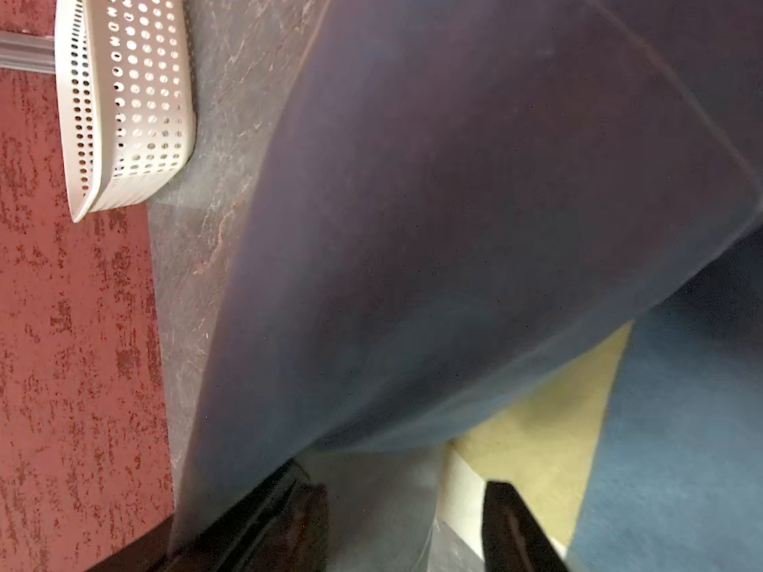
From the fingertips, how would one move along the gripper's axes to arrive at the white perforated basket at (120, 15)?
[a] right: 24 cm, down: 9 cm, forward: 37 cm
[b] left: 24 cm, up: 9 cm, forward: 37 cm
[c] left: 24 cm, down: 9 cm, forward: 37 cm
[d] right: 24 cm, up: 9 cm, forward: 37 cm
[b] left: 24 cm, up: 9 cm, forward: 37 cm
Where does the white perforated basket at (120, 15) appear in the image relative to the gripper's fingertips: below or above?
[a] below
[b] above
[b] above
